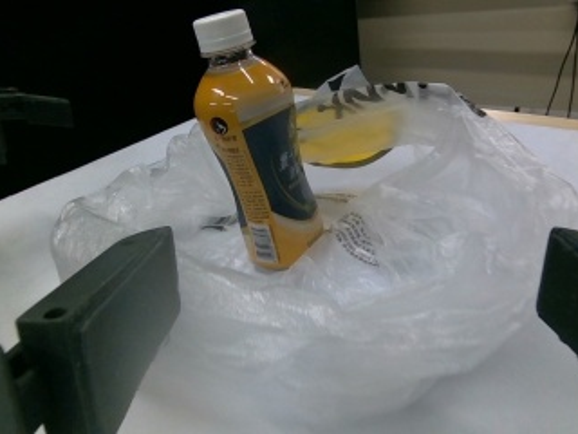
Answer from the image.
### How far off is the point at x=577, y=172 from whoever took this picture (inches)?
11.7

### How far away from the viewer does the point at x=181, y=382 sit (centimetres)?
23.1

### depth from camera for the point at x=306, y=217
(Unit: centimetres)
27.1

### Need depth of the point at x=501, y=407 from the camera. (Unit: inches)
6.8

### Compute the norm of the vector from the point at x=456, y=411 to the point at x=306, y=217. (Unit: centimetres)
14.6

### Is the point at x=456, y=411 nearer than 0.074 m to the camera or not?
no

